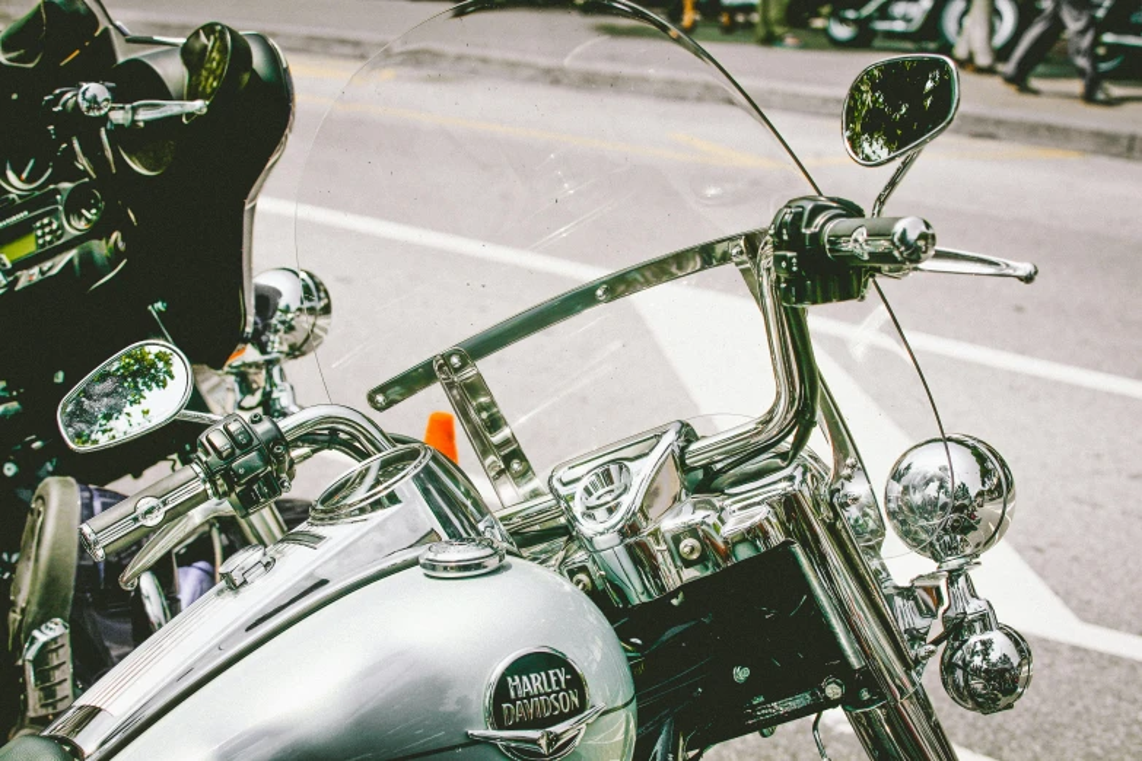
The actual distance between the silver fuel tank at (374, 642) and the brake lever at (121, 112) is close to 2.8 feet.
The overall length of the handlebar grip at (143, 512) works out to 0.4 feet.
Between the brake lever at (121, 112) and the chrome mirror housing at (126, 397), the one lying at greater depth is the brake lever.
A grasp on the handlebar grip at (143, 512) requires a jaw opening of about 0.1 feet.
